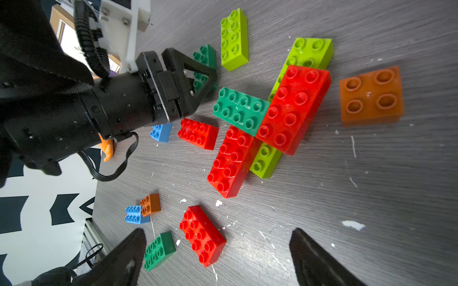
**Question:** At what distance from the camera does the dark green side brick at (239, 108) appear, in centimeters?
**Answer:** Looks like 16.6 centimeters.

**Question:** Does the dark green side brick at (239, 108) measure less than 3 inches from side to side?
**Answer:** yes

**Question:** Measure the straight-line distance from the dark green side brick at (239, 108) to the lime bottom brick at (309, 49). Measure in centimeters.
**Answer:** Just about 7.8 centimeters.

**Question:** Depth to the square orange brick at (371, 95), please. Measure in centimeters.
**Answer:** Around 11.1 centimeters.

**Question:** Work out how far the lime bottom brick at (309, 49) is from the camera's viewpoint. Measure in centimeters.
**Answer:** Roughly 14.3 centimeters.

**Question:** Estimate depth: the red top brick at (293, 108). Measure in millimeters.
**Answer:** About 130 millimeters.

